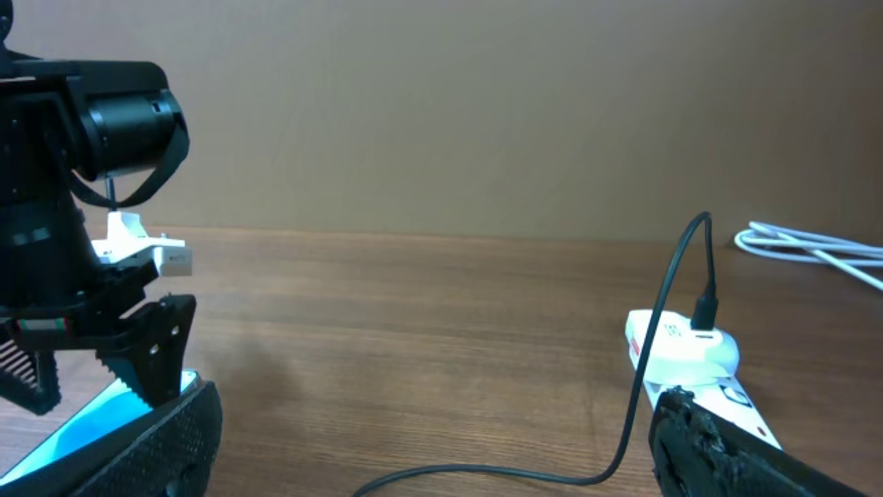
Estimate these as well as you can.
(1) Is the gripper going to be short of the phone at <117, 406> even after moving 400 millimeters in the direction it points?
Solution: nope
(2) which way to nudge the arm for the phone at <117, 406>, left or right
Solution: left
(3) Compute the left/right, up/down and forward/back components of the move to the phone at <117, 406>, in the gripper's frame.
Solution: left 244 millimeters / down 179 millimeters / forward 183 millimeters
